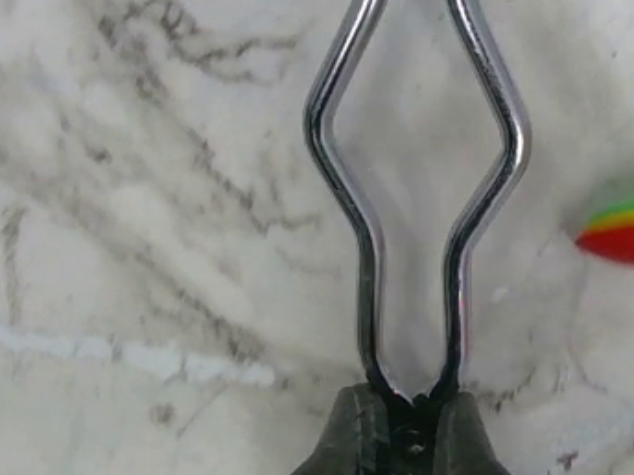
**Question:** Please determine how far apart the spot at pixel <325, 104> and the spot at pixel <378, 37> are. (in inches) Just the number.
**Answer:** 0.6

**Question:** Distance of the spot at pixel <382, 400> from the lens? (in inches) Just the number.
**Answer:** 5.3

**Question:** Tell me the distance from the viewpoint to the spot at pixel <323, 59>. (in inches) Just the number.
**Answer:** 5.8

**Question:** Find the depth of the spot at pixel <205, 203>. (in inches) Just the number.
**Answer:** 6.2

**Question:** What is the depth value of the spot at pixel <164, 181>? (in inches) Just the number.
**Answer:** 6.3

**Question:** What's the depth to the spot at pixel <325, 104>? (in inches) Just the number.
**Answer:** 5.8

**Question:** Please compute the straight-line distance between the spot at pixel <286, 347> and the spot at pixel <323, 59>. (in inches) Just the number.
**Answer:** 2.2

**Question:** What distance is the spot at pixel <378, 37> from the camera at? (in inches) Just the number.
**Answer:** 5.7

